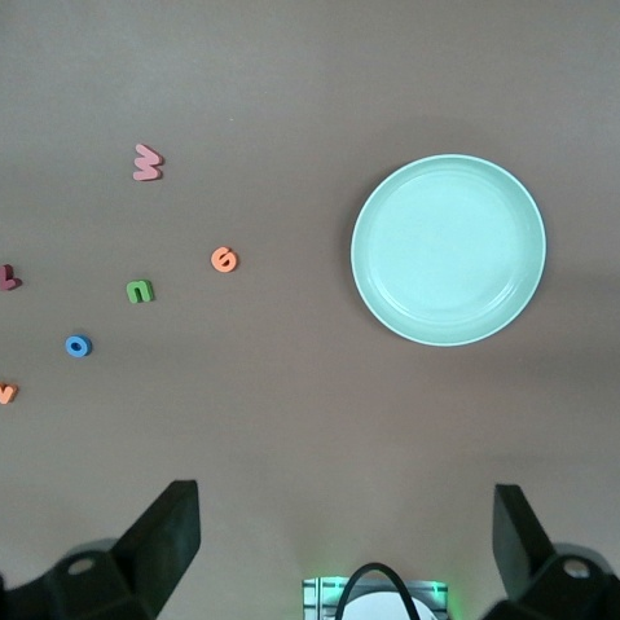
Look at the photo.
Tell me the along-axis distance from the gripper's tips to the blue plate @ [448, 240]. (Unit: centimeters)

around 37.7 centimeters

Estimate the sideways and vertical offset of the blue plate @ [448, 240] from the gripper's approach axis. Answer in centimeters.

right: 8.2 centimeters / up: 9.3 centimeters

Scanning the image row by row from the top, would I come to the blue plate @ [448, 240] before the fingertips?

yes

